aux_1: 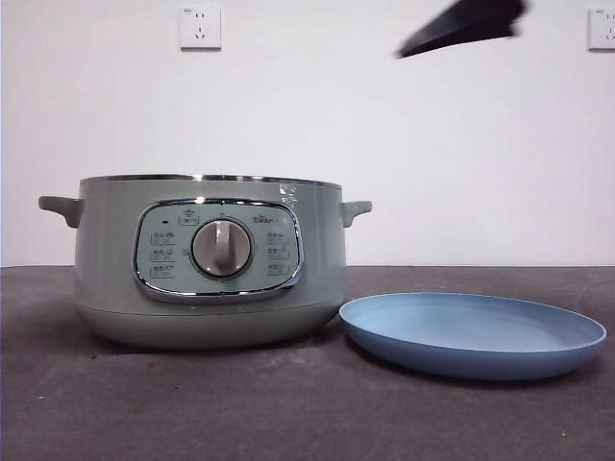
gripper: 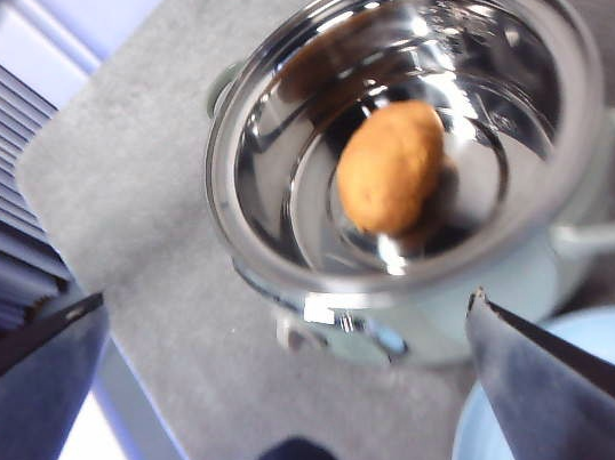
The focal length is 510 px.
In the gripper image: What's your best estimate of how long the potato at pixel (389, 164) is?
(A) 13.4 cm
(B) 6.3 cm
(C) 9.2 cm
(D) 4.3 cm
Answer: C
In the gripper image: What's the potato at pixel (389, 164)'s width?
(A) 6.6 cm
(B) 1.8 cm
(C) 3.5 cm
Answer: A
